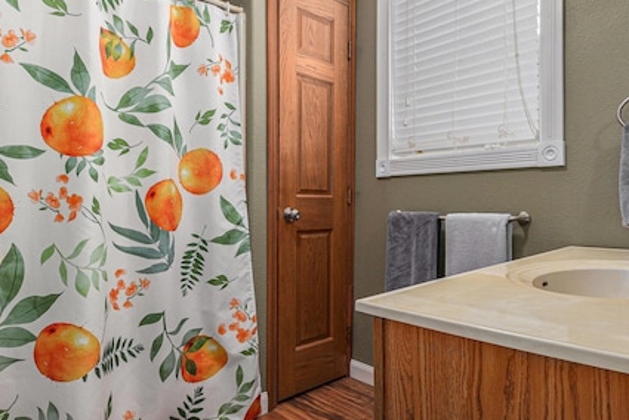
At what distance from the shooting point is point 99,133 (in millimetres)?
1444

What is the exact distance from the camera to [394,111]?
2043mm

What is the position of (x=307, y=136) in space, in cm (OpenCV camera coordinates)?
(-3, -36, 205)

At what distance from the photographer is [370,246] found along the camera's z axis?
7.14 ft

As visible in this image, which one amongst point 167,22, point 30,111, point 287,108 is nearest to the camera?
point 30,111

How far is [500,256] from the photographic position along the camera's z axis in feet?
5.01

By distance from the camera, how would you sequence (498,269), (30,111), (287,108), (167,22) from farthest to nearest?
(287,108) > (167,22) > (30,111) > (498,269)

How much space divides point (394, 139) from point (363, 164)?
24 cm

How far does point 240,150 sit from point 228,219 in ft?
1.00

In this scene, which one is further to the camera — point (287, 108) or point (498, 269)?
point (287, 108)

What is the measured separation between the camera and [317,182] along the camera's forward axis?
2.10 metres

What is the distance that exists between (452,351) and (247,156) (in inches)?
56.0

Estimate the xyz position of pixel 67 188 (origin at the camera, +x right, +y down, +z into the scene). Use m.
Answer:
(-0.78, -0.07, 1.38)

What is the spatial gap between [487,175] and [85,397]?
1670mm

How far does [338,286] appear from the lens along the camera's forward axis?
218cm

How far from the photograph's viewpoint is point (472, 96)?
1742 mm

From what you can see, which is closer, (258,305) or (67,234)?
(67,234)

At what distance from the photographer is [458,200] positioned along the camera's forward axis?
1.80 m

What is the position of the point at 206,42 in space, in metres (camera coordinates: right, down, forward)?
(-0.43, -0.68, 1.74)

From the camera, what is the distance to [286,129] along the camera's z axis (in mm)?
1966

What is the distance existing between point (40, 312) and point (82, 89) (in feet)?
2.36

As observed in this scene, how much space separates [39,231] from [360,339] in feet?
4.98

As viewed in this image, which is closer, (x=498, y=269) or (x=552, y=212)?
(x=498, y=269)
